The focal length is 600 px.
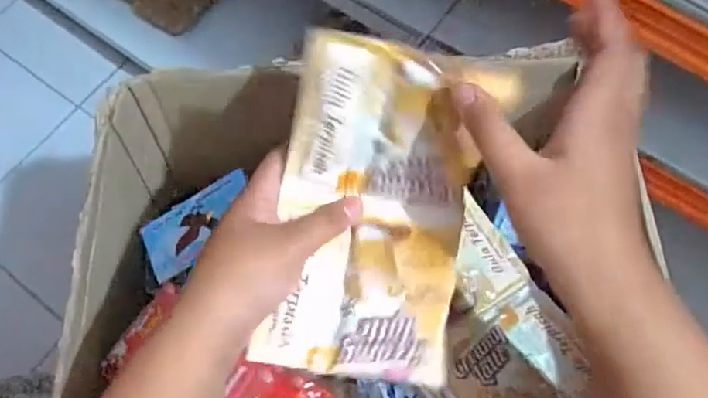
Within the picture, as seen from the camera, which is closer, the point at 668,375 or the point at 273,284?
the point at 668,375

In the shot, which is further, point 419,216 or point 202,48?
point 202,48

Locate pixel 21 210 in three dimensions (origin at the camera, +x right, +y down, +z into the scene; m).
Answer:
(-0.587, 0.021, 1.049)

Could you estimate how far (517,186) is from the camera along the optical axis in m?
0.30

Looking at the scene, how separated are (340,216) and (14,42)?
1.12 metres

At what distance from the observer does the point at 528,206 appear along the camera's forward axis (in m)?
0.30

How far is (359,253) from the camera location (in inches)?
14.22

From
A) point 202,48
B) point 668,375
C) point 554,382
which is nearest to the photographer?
point 668,375

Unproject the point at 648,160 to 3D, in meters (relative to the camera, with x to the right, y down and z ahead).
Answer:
(0.293, -0.039, 0.609)

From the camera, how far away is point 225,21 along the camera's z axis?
3.417 feet

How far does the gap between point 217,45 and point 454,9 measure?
0.49 metres

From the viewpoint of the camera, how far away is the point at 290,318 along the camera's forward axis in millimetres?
348

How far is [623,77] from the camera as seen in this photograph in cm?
31.3

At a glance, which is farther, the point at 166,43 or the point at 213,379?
the point at 166,43

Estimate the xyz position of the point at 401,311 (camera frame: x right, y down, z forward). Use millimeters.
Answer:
(27, 64, 345)

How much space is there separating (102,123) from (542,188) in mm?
318

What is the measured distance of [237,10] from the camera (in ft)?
3.43

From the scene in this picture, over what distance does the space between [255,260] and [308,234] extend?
3.5cm

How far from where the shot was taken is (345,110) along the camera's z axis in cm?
33.5

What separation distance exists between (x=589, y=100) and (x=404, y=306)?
14.8 centimetres

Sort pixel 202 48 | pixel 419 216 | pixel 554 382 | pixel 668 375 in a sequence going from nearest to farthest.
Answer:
pixel 668 375, pixel 419 216, pixel 554 382, pixel 202 48

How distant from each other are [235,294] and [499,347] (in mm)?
216

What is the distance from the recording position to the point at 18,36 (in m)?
1.20
